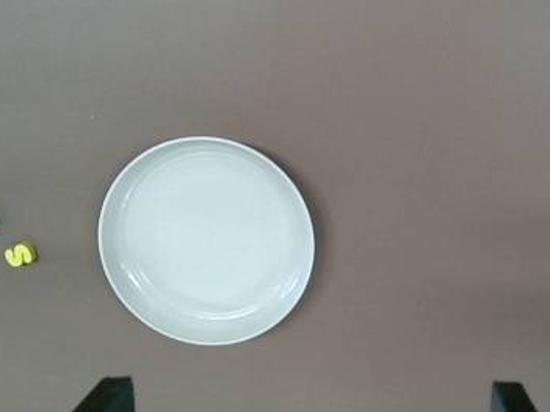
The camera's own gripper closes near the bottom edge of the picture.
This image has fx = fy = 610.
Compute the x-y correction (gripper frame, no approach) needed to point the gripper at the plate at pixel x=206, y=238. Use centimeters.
13.0 cm left, then 4.9 cm down

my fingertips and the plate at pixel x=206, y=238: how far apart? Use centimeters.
43.4 cm

